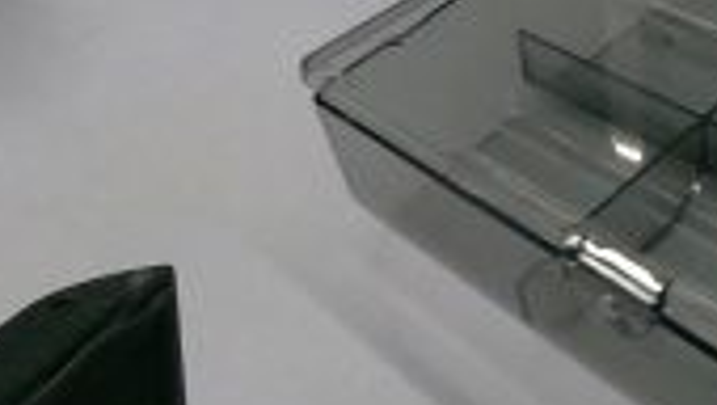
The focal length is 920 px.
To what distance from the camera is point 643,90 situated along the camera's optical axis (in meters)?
0.225

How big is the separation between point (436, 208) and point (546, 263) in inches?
1.34

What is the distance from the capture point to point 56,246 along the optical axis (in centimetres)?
26.7

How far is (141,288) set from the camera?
85 millimetres

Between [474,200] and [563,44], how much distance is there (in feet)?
0.308

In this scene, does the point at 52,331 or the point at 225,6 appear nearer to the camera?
the point at 52,331

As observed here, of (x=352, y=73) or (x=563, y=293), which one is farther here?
(x=352, y=73)

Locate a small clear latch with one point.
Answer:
[613, 276]

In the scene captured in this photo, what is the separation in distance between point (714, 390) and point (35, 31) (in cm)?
28.7

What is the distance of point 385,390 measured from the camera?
203 millimetres

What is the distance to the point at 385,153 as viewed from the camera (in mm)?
192

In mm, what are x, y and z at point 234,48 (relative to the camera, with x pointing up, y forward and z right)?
(50, 313, -39)

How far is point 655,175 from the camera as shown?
20.4cm

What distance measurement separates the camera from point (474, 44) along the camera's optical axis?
0.224 metres

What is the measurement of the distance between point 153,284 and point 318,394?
0.412 feet

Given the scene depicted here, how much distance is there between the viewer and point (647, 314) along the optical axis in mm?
141

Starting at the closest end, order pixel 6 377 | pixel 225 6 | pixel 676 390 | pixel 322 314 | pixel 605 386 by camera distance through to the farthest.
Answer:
pixel 6 377 < pixel 676 390 < pixel 605 386 < pixel 322 314 < pixel 225 6

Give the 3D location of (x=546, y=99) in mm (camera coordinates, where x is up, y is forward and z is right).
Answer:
(28, 244, 51)
